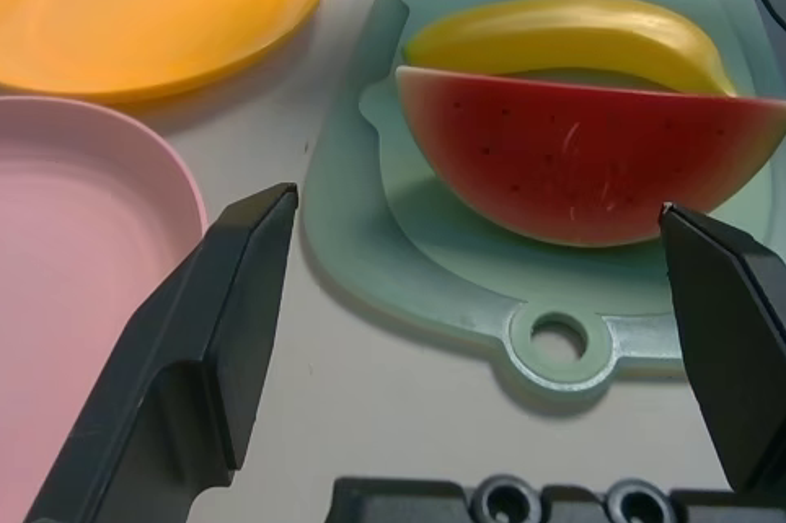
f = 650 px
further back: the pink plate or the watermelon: the pink plate
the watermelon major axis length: 11 centimetres
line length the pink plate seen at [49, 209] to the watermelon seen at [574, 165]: 20 centimetres
